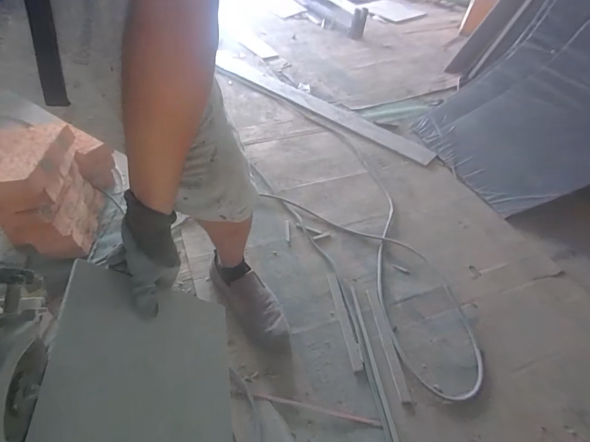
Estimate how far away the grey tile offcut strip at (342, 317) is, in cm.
81.1
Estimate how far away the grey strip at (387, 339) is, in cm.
77.4
